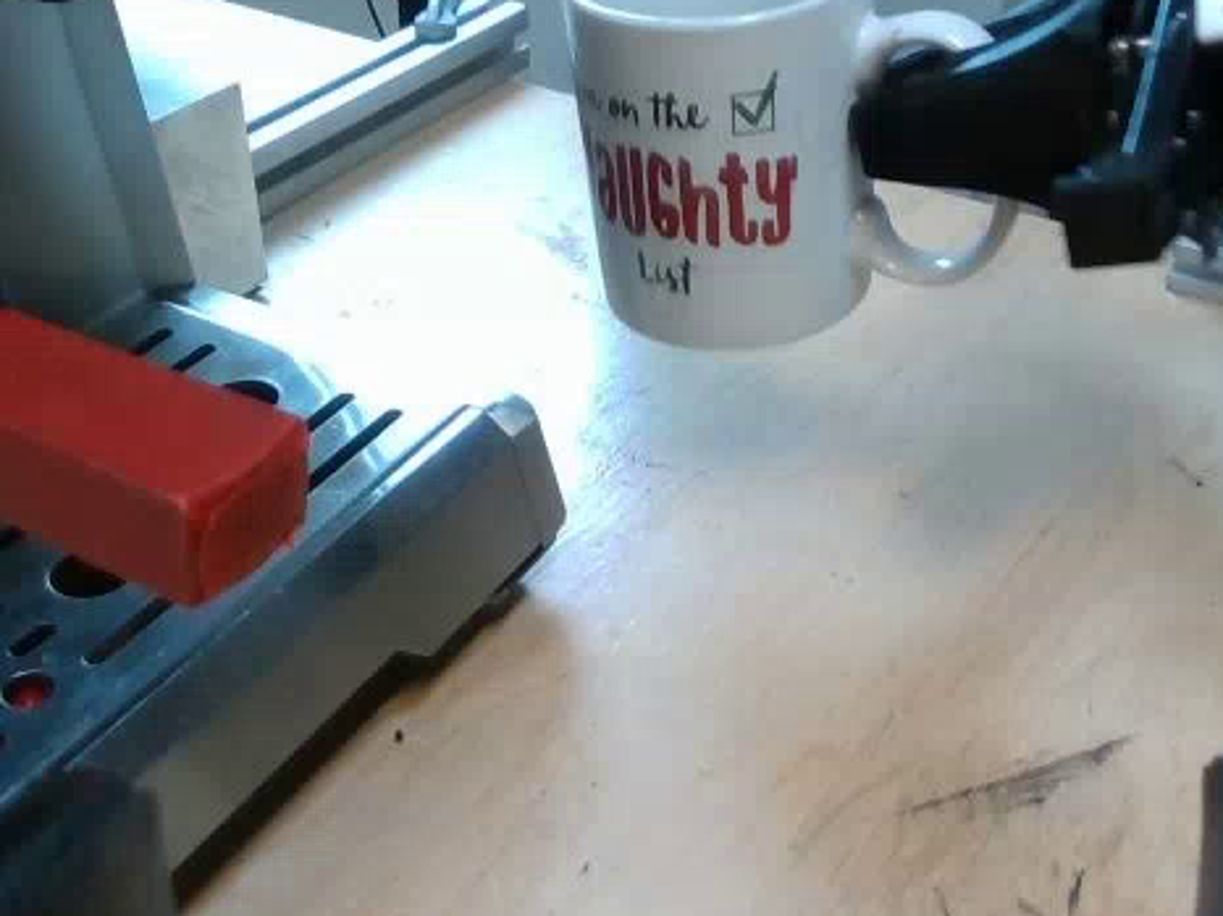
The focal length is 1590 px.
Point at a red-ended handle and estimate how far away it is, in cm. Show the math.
Location: (166, 476)
Edge pixels: (51, 543), (133, 358)
Span in the image = sqrt((133 - 51)^2 + (543 - 358)^2) = 202 px
Actual span: about 2.3 cm
Distance = focal length * actual span / span in the image = 1590 * 2.3 / 202 = 18.1 cm
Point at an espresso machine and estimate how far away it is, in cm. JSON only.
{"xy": [114, 539], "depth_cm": 17.5}
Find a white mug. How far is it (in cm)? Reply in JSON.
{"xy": [725, 35], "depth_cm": 38.3}
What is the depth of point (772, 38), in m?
0.386
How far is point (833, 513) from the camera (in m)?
0.492
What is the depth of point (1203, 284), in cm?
60.7
